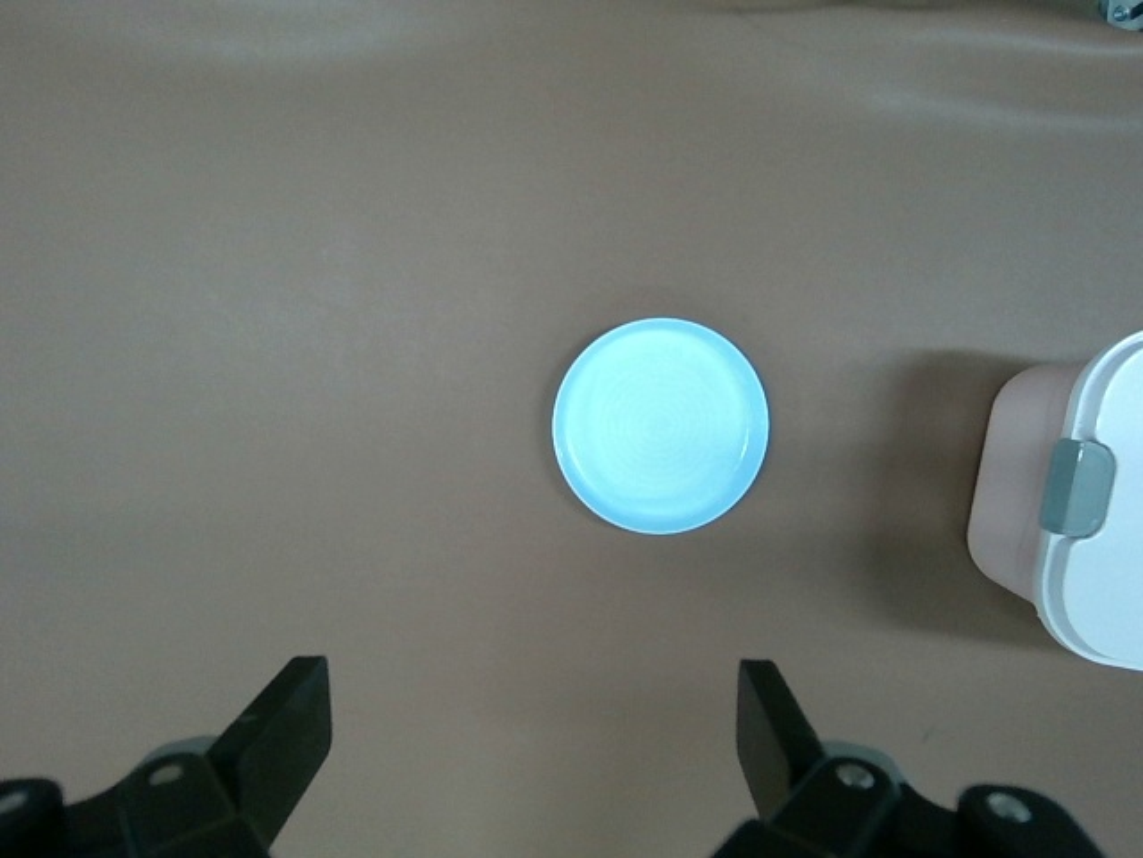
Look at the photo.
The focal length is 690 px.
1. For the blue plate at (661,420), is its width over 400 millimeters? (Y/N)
N
